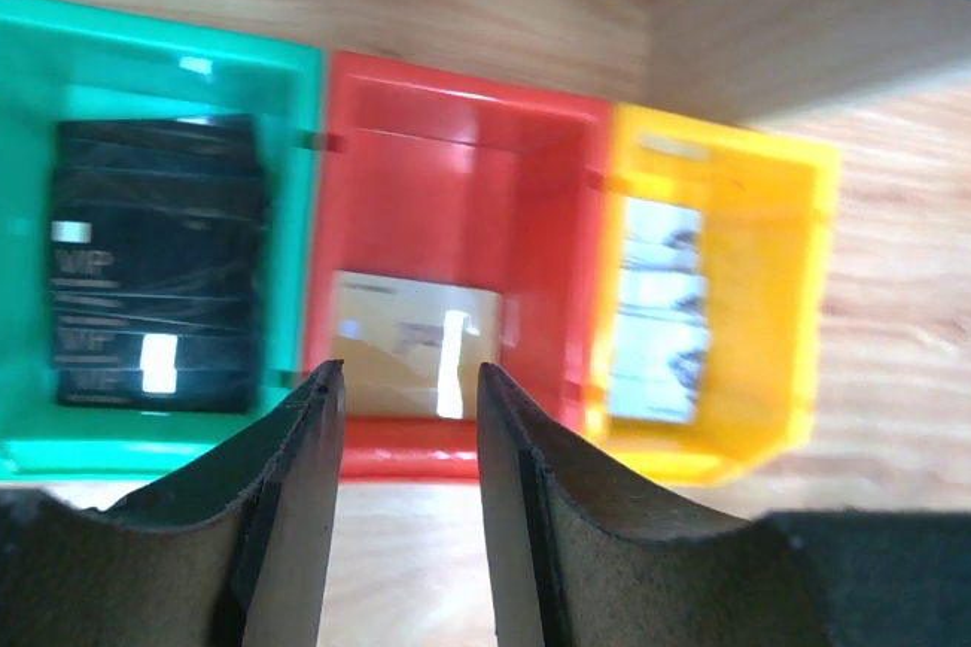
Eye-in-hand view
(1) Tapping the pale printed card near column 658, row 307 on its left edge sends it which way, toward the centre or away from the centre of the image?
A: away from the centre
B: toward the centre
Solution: A: away from the centre
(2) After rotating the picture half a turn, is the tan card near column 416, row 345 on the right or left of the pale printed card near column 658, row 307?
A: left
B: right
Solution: B: right
